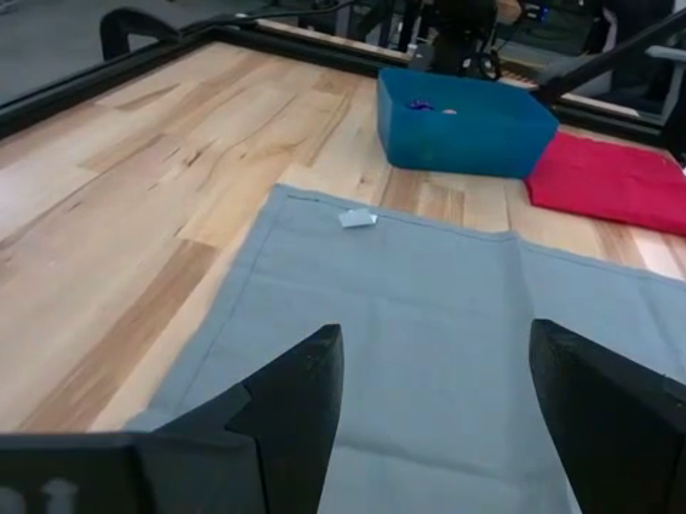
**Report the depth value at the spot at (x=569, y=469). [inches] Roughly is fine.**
Maybe 3 in.

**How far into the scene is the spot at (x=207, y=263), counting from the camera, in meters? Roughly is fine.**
Depth: 0.33 m.

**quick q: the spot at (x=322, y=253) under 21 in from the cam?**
Yes

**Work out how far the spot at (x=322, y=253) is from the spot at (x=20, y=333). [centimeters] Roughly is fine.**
It's about 19 cm.

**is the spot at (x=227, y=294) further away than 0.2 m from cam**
Yes

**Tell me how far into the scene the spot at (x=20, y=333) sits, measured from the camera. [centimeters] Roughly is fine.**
Around 27 cm.

